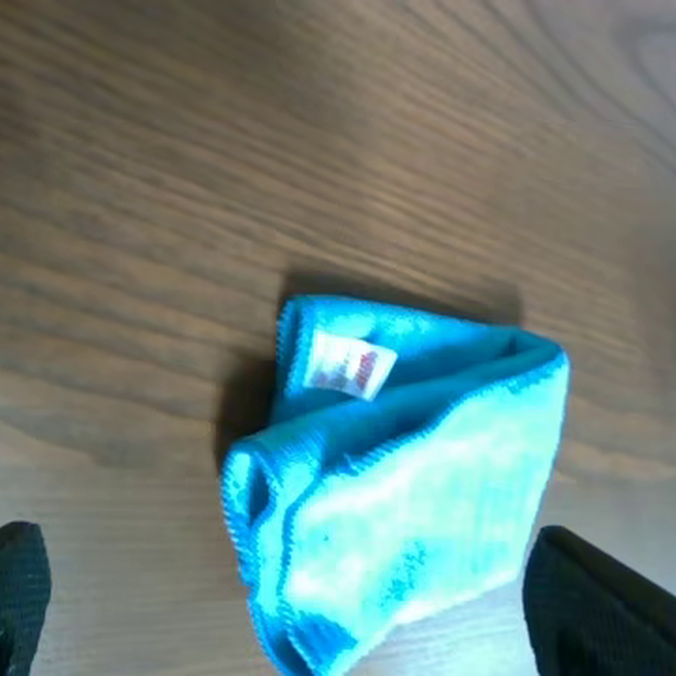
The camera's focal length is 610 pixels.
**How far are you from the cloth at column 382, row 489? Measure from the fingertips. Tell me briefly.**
It's 12.7cm.

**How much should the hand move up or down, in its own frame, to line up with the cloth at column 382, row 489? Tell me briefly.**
Move 7.0cm down.

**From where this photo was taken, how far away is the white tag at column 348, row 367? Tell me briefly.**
22.2cm or so.

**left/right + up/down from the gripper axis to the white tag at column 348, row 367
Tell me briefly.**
Move the gripper 2.5cm right and 3.4cm down.

